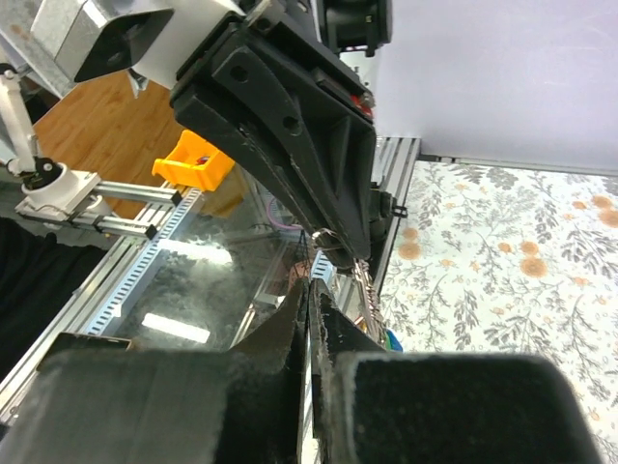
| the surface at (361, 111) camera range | 21.4 centimetres. |
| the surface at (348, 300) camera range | 64.6 centimetres. |
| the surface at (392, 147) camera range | 88.1 centimetres. |
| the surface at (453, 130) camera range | 84.1 centimetres. |
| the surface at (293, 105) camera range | 17.3 centimetres. |
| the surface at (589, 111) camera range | 70.7 centimetres. |
